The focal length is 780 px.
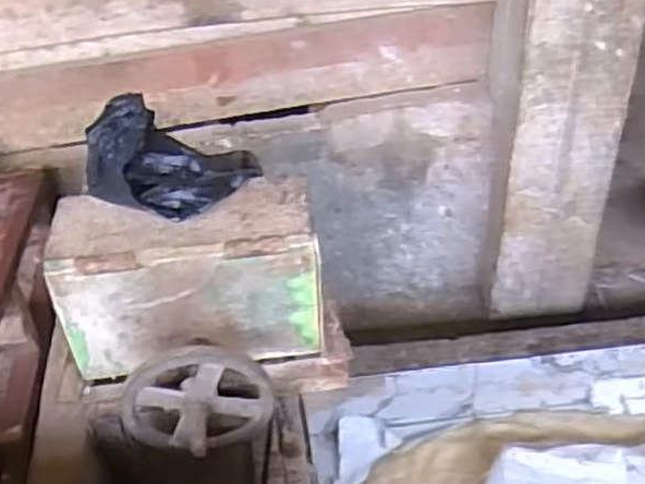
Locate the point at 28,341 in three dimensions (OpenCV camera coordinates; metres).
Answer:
(-0.515, 0.175, 1.352)

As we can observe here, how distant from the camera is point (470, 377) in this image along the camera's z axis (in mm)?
1728

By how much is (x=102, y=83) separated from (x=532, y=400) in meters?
1.196

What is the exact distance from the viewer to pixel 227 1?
1.621 metres

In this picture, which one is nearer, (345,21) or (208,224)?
(208,224)

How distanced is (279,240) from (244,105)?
34.84 inches

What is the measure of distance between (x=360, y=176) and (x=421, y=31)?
364 millimetres

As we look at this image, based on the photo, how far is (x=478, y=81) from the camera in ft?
5.985

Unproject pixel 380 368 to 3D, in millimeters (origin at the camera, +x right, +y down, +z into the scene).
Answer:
(127, 278, 1717)

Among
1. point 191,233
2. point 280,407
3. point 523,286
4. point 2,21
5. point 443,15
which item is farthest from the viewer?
point 523,286

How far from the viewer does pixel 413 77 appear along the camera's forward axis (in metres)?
1.811

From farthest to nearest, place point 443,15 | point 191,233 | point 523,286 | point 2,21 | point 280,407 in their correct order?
point 523,286 > point 443,15 > point 2,21 > point 280,407 > point 191,233

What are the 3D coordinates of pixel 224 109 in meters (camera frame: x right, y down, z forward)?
(-0.228, -0.310, 1.802)

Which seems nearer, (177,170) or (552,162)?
(177,170)

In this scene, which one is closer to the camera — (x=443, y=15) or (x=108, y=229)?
(x=108, y=229)

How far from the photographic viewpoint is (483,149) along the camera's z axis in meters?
1.886

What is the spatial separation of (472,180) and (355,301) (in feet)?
1.534

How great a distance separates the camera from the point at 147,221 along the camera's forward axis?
1.019 metres

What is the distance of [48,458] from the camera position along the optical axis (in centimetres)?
107.1

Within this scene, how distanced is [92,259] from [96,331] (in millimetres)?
130

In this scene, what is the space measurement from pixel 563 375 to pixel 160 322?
3.438ft

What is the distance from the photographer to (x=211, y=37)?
165.5 centimetres

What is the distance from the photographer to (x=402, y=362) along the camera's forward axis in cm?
171.5
